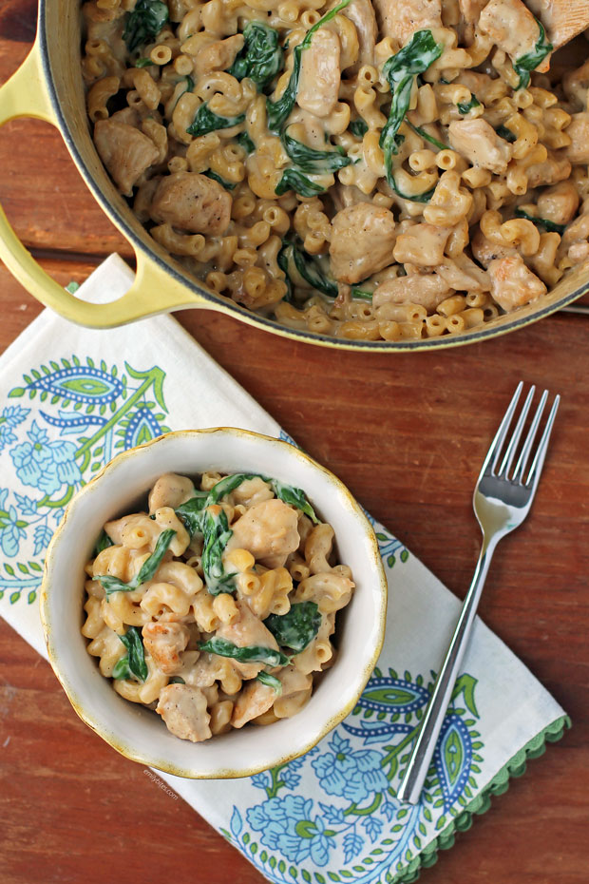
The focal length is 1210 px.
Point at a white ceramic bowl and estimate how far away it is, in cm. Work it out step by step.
Position in the image: (143, 721)
Edges: (172, 433), (243, 776)
Size in pixels = sqrt((243 - 172)^2 + (776 - 433)^2) = 350 px
Real size ≈ 14.0 cm
Distance = focal length * real size / size in pixels = 1210 * 14.0 / 350 = 48.4 cm
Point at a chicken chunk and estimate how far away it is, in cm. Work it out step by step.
Position in the image: (320, 74)
Edges: (315, 115), (326, 28)
Size in pixels = sqrt((326 - 315)^2 + (115 - 28)^2) = 88 px
Real size ≈ 3.7 cm
Distance = focal length * real size / size in pixels = 1210 * 3.7 / 88 = 50.9 cm
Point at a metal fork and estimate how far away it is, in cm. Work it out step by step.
Position in the image: (494, 522)
Edges: (408, 801), (534, 388)
Size in pixels = sqrt((534 - 408)^2 + (801 - 388)^2) = 432 px
Real size ≈ 19.9 cm
Distance = focal length * real size / size in pixels = 1210 * 19.9 / 432 = 55.7 cm
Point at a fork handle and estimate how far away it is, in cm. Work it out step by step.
Position in the image: (445, 686)
Edges: (407, 800), (490, 544)
Size in pixels = sqrt((490 - 407)^2 + (800 - 544)^2) = 269 px
Real size ≈ 12.2 cm
Distance = focal length * real size / size in pixels = 1210 * 12.2 / 269 = 54.9 cm
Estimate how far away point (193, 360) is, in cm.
56.0
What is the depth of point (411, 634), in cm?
55.6
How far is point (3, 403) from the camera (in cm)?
56.1
